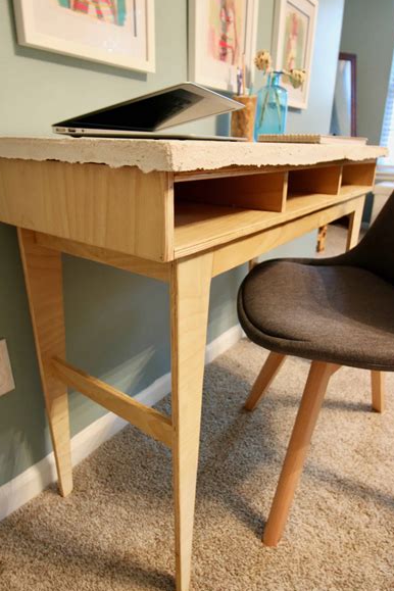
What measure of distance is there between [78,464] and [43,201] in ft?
2.43

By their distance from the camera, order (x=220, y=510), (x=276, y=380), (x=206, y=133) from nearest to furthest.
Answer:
(x=220, y=510) < (x=206, y=133) < (x=276, y=380)

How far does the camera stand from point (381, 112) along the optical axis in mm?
3291

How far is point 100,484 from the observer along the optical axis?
3.11 feet

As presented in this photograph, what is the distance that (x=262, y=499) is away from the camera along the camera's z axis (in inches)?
35.8

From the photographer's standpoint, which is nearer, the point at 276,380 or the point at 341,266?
the point at 341,266

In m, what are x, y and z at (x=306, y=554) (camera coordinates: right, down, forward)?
(0.23, 0.53, 0.79)

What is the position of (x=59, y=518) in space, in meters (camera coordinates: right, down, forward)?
(-0.30, 0.49, 0.86)

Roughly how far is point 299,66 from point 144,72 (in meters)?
0.94

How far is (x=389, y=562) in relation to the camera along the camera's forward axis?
0.77 meters

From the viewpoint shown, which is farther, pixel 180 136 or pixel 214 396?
pixel 214 396

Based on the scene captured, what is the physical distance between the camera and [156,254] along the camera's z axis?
1.43 feet

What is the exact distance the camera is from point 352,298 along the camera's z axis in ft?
2.72

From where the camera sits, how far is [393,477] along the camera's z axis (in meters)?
0.97

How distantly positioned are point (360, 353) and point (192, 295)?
0.97ft

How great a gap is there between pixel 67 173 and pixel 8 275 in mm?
340

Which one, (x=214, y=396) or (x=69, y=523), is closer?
(x=69, y=523)

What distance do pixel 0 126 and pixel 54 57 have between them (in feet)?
0.57

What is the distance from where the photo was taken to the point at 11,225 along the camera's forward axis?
2.23 feet

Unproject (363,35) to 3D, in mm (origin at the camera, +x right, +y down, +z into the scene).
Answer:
(1471, -2295, 3180)

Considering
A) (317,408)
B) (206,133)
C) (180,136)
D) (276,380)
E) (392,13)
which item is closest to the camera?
(180,136)

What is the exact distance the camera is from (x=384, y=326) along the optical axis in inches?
27.7

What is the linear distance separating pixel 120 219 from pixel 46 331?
0.41 meters
